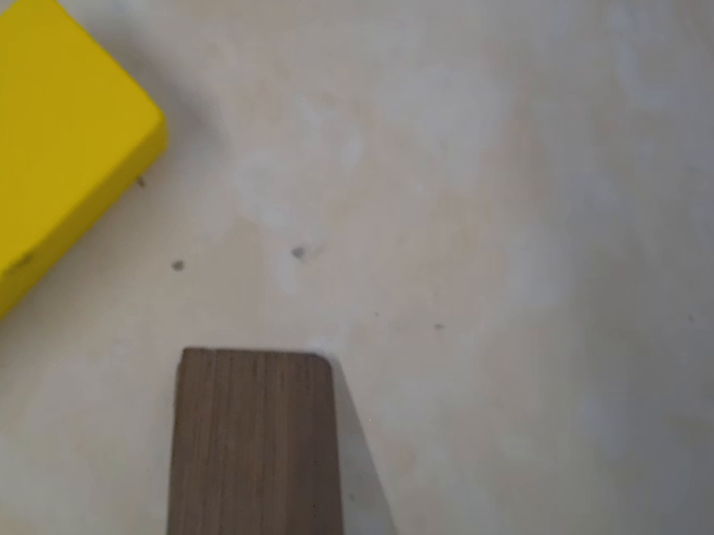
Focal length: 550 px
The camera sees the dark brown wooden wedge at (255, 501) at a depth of 3.3 in.
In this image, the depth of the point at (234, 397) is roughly 3.6 in.
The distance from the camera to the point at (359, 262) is 4.6 in.
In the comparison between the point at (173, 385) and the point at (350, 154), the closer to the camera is the point at (173, 385).
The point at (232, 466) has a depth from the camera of 3.4 in.
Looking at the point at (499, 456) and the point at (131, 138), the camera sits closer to the point at (131, 138).
